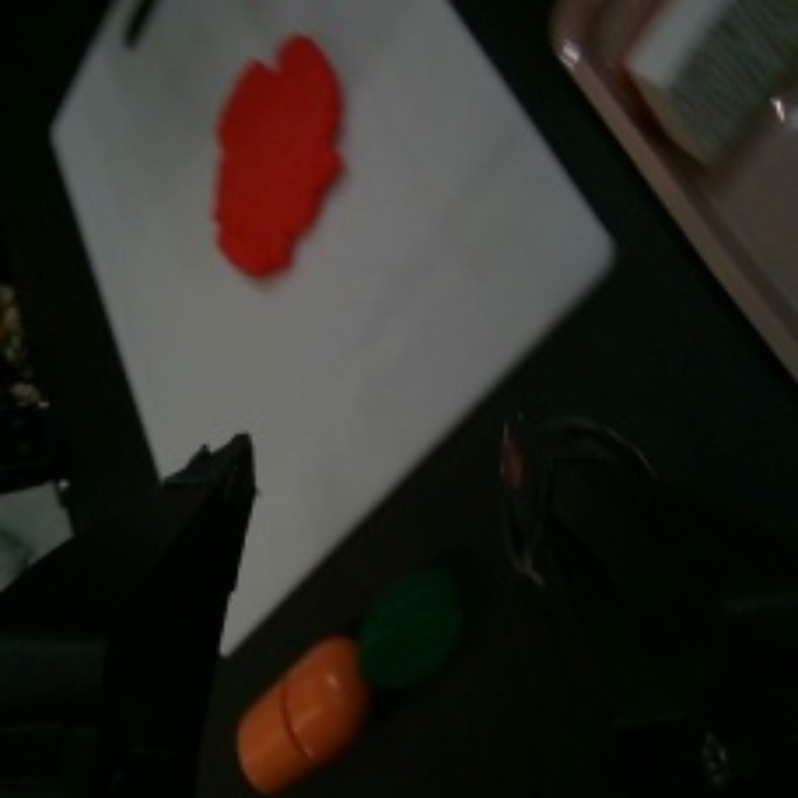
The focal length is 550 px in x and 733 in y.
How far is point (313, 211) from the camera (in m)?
0.315
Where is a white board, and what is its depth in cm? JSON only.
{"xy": [393, 257], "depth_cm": 28.6}
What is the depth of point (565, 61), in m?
0.232
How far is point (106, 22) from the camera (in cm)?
45.3
